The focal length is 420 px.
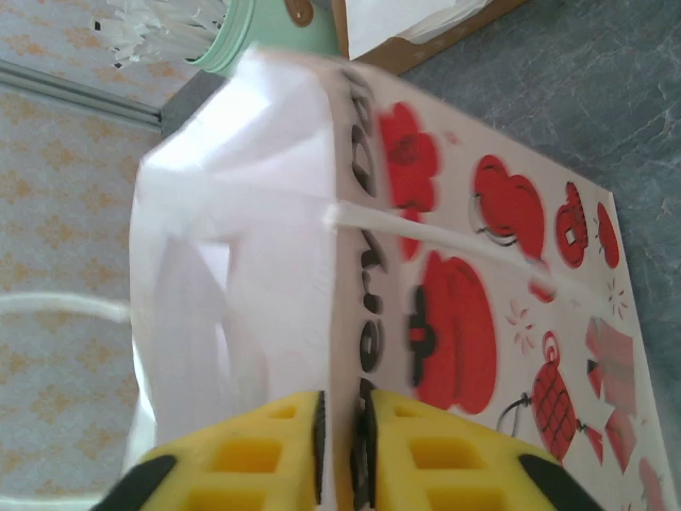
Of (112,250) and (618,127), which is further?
(112,250)

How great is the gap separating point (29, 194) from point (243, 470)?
2.704 feet

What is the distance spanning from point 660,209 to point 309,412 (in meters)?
0.286

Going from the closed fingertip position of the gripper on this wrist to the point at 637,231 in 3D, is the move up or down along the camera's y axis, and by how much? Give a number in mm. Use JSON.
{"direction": "up", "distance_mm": 49}

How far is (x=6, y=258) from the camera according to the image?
0.660m

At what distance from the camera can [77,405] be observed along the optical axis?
2.267ft

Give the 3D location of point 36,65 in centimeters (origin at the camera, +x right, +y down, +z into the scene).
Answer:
(-52.6, -31.8, 70.3)

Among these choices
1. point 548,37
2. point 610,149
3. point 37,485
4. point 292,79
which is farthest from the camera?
point 37,485

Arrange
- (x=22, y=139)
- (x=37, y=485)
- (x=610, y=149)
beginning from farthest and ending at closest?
1. (x=22, y=139)
2. (x=37, y=485)
3. (x=610, y=149)

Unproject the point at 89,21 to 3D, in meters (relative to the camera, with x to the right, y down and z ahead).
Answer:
(-0.383, -0.346, 0.619)

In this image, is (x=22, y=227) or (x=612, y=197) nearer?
(x=612, y=197)

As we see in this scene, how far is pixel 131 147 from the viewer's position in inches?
32.98

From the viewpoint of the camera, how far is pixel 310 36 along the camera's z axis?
0.408 metres

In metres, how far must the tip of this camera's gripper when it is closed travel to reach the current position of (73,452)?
0.789

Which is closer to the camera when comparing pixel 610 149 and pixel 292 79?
pixel 292 79

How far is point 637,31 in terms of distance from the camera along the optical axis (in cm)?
27.8

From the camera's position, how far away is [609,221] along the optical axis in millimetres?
250

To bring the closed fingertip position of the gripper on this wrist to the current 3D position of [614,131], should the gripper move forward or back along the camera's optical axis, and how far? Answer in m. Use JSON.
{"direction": "forward", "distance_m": 0.190}

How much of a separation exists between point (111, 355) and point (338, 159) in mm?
793

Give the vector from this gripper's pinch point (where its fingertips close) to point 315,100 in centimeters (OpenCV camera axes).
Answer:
(-0.8, -7.4, 1.3)

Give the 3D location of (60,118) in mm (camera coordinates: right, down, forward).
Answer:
(-521, -244, 753)

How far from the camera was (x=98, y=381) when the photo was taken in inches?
28.33

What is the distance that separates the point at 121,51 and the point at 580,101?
1.227 feet

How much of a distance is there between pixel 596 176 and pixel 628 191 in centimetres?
2.3

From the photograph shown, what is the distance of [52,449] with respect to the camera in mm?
656

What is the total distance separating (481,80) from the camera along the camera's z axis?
0.354 m

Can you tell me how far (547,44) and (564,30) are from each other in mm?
14
